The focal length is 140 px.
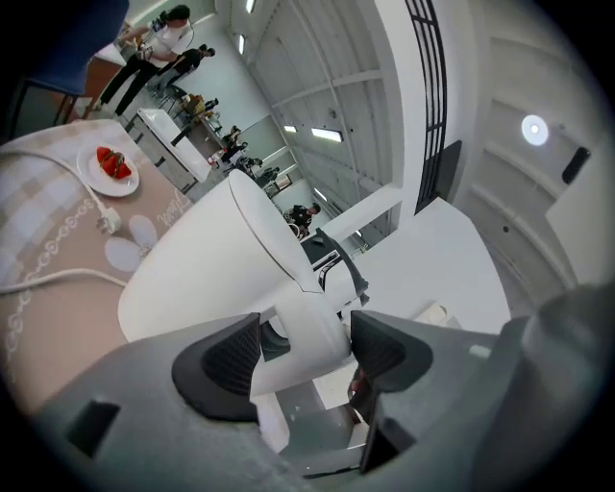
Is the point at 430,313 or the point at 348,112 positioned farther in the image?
the point at 348,112

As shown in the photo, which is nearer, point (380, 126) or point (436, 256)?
point (380, 126)

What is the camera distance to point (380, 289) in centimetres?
217.5

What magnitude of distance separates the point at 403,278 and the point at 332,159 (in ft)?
11.490

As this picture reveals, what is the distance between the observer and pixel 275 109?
4030 mm

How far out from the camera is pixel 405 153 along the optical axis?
1.391 m

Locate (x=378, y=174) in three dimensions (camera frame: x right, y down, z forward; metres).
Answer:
(1.328, -1.310, 2.466)

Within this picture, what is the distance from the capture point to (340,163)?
11.571 feet

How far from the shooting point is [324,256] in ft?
3.881

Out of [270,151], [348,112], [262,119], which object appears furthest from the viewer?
[270,151]

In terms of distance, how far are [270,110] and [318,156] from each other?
2.666 meters

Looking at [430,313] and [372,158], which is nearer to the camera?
[430,313]

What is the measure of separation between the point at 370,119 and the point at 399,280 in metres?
2.575

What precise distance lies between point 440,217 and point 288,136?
5434 mm

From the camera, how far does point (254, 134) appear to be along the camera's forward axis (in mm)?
4341

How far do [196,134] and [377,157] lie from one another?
366.8 centimetres

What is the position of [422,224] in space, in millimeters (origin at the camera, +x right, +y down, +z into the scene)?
(2214, -361, 2392)

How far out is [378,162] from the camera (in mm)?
2248

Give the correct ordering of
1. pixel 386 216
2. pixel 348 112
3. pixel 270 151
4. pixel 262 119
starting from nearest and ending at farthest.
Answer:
pixel 348 112
pixel 386 216
pixel 262 119
pixel 270 151

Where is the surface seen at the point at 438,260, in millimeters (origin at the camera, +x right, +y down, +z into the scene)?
(2223, 308, 1982)

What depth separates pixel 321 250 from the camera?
3.978 ft

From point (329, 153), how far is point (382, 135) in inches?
85.45

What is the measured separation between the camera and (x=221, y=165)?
13.312ft
